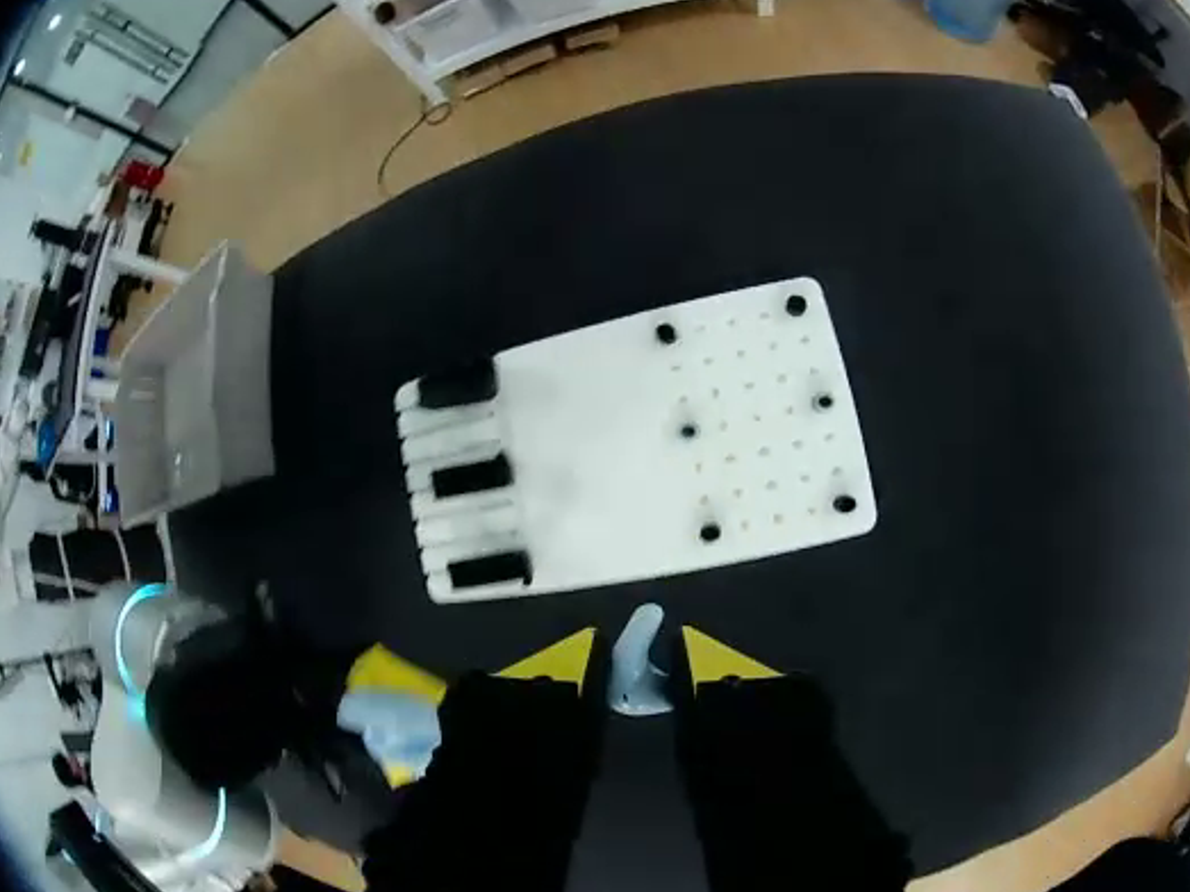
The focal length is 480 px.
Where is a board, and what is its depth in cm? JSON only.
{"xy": [638, 442], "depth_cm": 28.4}
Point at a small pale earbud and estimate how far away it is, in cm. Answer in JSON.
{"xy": [638, 683], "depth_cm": 9.7}
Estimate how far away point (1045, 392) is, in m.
0.25
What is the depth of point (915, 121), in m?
0.26
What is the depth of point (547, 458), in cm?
29.3
